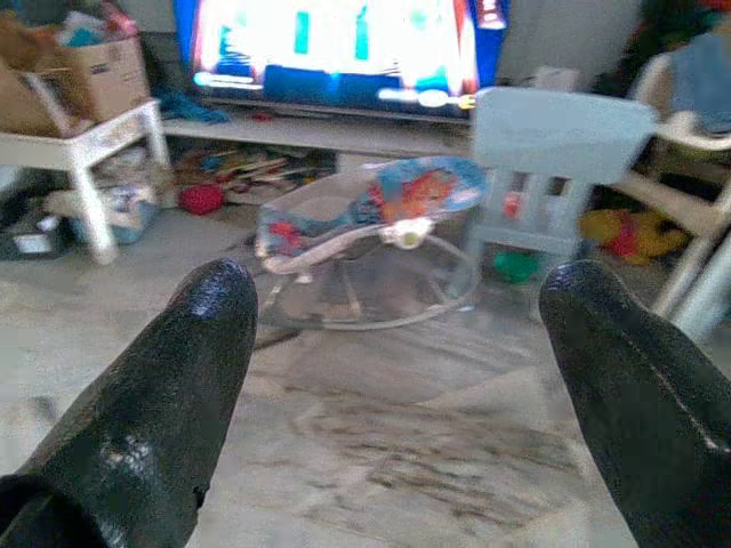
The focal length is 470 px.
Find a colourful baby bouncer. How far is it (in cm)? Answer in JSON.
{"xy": [351, 251], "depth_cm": 114.1}
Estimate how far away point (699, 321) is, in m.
1.08
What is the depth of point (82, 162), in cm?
125.8
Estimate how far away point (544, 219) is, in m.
1.14
